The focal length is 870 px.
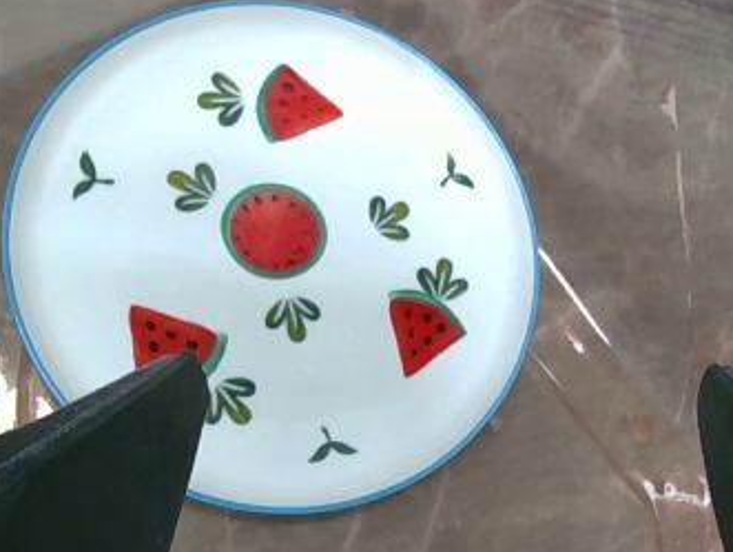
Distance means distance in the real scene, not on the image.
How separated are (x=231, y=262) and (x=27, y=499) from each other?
0.249 metres

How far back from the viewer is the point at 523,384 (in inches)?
14.89

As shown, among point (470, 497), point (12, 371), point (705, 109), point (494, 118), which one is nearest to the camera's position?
point (12, 371)

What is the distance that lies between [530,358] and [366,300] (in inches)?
3.20

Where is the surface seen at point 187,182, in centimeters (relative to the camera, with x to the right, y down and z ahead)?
(-6.9, -3.6, 35.0)

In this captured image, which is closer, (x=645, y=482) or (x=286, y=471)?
(x=286, y=471)

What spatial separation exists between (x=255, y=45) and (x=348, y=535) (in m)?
0.203

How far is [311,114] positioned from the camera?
0.372 metres

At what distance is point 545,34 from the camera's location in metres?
0.432

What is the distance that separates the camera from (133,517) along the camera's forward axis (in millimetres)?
127

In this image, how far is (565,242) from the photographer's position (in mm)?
403

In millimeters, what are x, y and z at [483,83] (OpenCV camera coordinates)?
(57, -93, 414)

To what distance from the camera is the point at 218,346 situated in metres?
0.337

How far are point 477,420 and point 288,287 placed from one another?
0.305 ft

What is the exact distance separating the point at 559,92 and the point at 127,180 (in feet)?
0.693

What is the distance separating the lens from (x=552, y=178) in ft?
1.348

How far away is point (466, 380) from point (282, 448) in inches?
3.13

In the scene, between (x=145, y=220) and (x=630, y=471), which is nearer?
(x=145, y=220)

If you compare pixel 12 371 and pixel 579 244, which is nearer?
pixel 12 371

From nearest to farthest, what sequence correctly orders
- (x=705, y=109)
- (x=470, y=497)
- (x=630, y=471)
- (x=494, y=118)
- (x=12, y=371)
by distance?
(x=12, y=371), (x=470, y=497), (x=630, y=471), (x=494, y=118), (x=705, y=109)

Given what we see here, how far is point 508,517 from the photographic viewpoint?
360mm

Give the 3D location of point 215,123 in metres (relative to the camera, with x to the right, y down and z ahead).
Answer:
(-0.059, -0.061, 0.359)

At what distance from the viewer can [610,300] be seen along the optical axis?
1.319 feet
